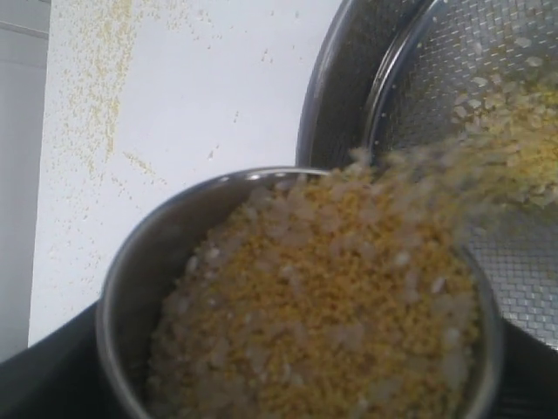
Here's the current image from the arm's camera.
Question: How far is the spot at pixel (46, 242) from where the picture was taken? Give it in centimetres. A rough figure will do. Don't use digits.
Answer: Forty-eight centimetres

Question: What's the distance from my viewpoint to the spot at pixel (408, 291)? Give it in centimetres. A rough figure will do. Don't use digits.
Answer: Eight centimetres

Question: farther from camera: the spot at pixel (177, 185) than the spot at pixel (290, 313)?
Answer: Yes

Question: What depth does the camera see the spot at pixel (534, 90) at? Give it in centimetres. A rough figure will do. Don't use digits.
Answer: Fifteen centimetres

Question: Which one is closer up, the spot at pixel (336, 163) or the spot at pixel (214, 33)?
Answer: The spot at pixel (336, 163)

